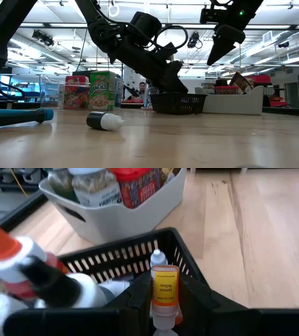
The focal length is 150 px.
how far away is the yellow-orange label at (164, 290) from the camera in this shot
approx. 3.7 inches
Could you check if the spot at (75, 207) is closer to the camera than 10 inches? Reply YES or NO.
YES
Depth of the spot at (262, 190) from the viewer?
approx. 10.8 inches
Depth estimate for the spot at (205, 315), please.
approx. 2.5 inches
